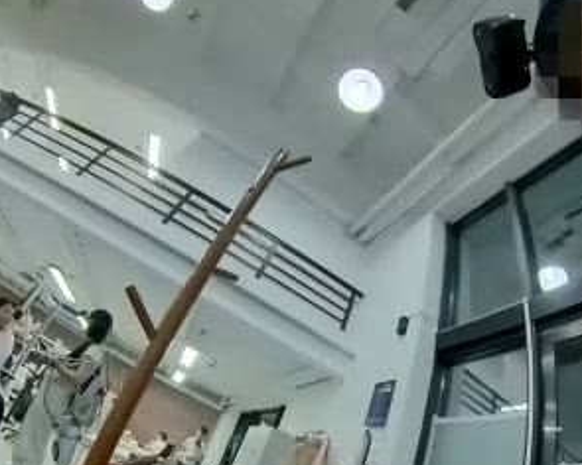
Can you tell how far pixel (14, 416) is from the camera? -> 120.8in, roughly.
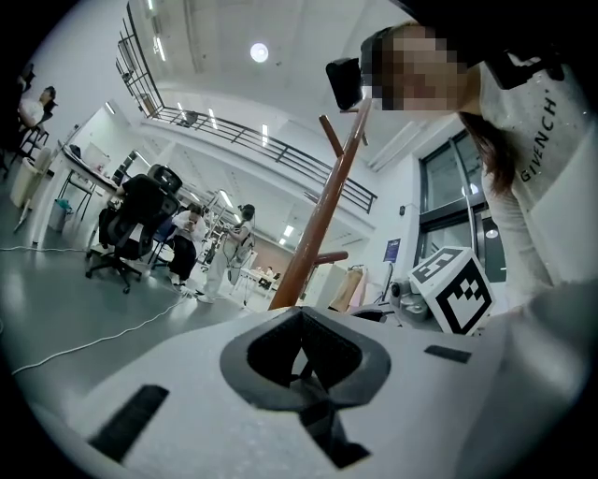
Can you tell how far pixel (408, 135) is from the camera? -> 93.6in, roughly.
